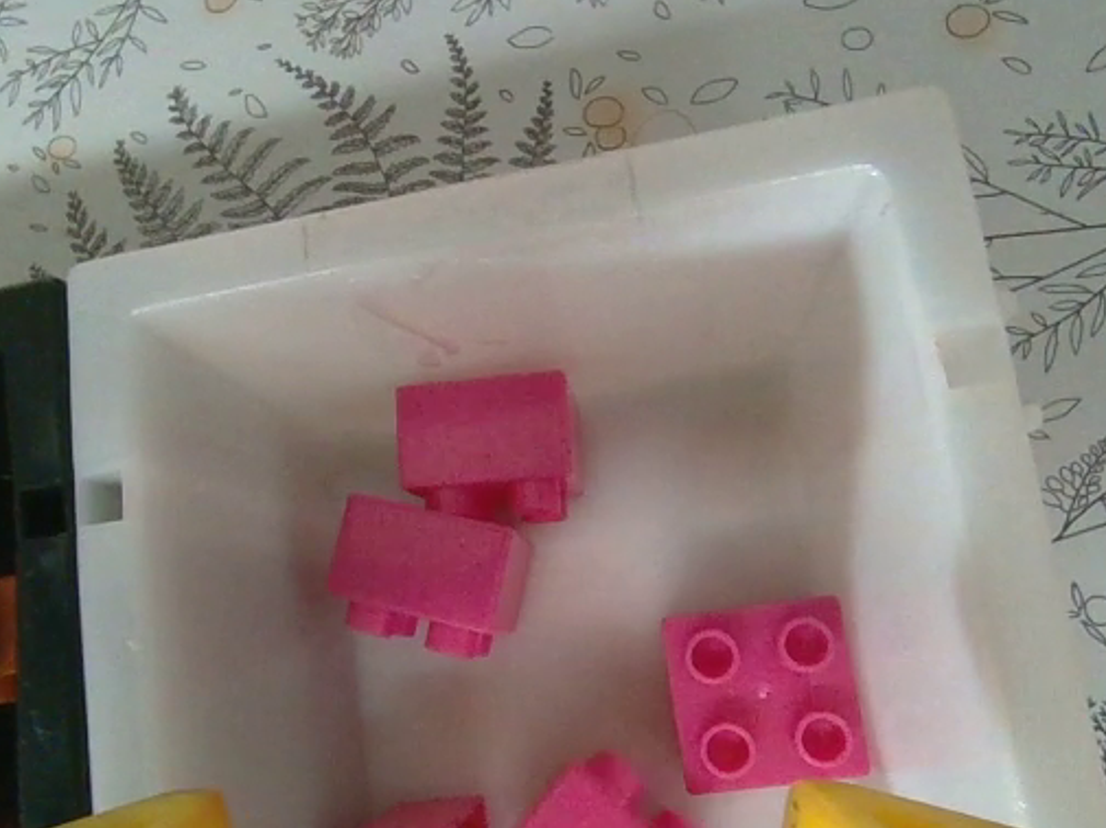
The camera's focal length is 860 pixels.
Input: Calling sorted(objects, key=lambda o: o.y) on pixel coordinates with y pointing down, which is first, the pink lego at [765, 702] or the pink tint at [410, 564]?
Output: the pink tint
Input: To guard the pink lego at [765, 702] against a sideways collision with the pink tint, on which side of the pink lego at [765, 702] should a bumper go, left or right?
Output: left
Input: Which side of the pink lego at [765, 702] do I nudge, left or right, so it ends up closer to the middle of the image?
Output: right
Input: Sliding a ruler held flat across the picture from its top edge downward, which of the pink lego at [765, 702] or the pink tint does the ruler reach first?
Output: the pink tint
